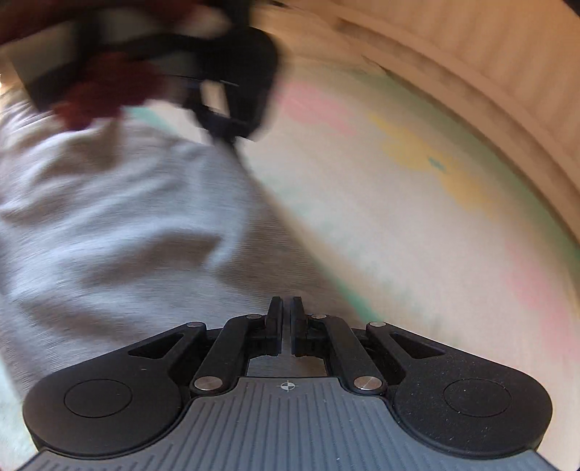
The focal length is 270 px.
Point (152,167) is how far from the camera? 22.6 cm
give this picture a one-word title laundry
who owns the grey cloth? can't tell from a photo
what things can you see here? a black gripper, some grey fabric, a pale surface with soft pastel patches, a blurry dark object up top and a tan edge in the background.
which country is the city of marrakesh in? marrakesh is in morocco.
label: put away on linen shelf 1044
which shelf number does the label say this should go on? it should go on linen shelf 1044.
